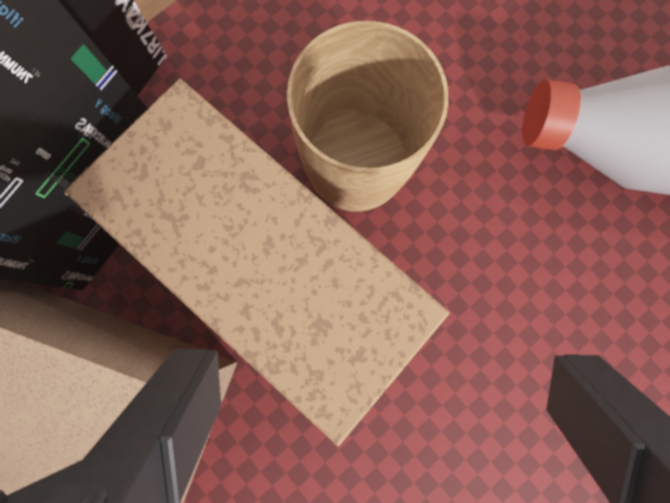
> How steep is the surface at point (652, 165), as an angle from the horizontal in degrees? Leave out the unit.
65
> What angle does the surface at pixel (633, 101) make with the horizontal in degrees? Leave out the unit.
24
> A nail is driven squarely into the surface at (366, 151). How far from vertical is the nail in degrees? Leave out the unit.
0
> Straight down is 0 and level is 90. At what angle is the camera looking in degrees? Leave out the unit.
9
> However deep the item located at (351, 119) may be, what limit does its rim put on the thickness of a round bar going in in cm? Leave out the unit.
6
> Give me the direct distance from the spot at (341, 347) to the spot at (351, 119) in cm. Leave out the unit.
13
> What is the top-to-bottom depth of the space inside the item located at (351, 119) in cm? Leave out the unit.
7
